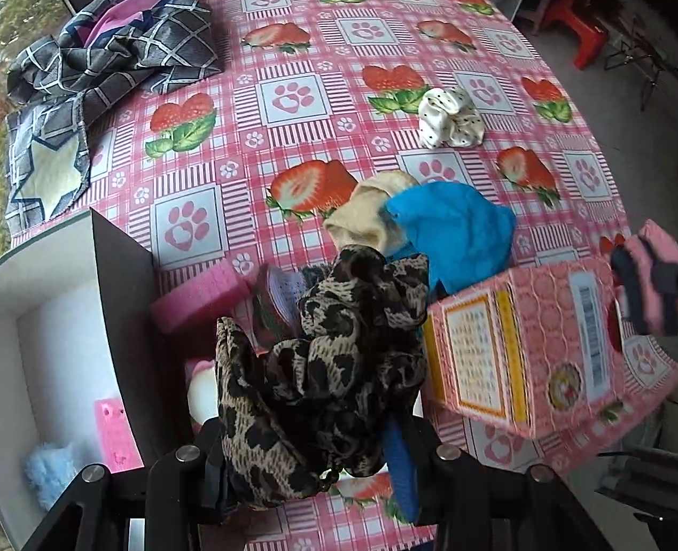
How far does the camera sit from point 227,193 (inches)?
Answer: about 11.1 in
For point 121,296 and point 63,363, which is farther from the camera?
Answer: point 63,363
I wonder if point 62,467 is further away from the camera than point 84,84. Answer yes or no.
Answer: no
